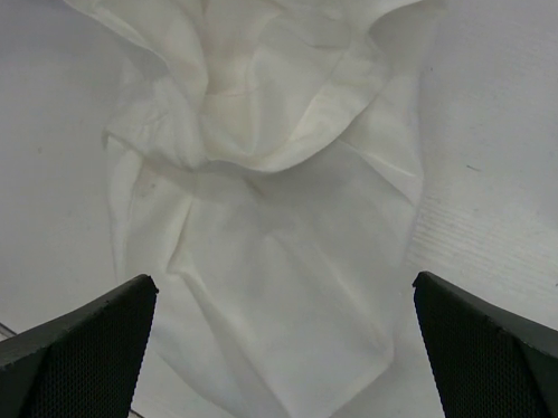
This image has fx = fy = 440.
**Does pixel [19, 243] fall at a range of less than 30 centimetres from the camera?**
No

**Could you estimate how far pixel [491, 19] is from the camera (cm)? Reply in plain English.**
About 32.1 centimetres from the camera.

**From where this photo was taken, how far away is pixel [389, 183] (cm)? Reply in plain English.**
The camera is 28.2 centimetres from pixel [389, 183].

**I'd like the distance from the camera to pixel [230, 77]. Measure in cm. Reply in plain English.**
Somewhere near 30.7 centimetres.

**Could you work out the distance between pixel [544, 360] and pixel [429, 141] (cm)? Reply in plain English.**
Just about 26.2 centimetres.

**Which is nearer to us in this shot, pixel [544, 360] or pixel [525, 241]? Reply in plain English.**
pixel [544, 360]

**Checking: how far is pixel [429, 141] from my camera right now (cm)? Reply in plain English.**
Roughly 31.6 centimetres from the viewpoint.

